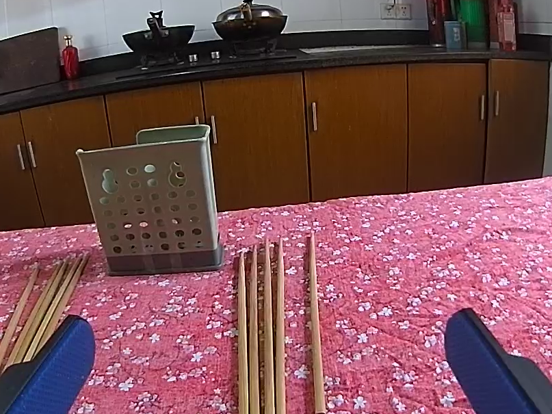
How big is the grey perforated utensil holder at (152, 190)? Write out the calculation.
Actual span: about 15.4 cm
Opposite edges: (142, 131), (157, 273)
Span in pixels = sqrt((157 - 142)^2 + (273 - 131)^2) = 143 px
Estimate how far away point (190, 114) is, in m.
1.53
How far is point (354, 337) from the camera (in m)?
0.32
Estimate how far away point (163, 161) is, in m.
0.39
